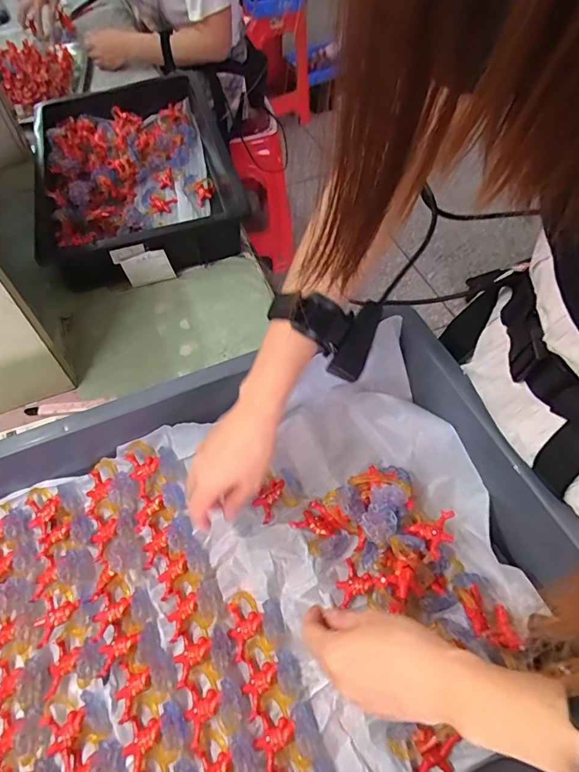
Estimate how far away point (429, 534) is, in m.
0.423
